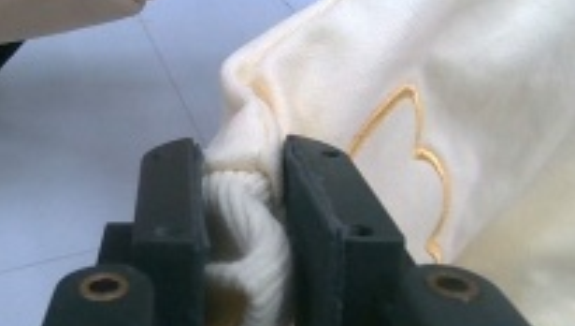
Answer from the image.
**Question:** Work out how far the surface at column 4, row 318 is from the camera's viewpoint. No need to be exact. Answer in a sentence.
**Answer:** The surface at column 4, row 318 appears at a camera distance of 0.21 m.

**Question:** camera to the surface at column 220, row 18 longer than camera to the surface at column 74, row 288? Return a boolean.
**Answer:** True

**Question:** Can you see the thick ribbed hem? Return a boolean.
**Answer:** True

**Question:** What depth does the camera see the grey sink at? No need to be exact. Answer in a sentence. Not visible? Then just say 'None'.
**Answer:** None

